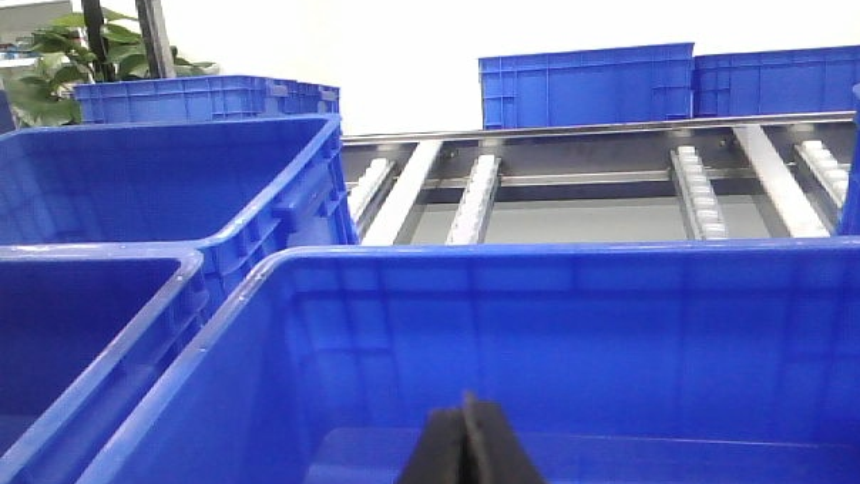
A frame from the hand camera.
Would the gripper still be short of the blue bin at pixel column 706, row 396 after advancing 14 cm in the direction it points? Yes or no? -> yes
Could you work out how far sideways the hand has to go to line up with the blue bin at pixel column 706, row 396 (cm)? -> About 17.3 cm to the right, I think.
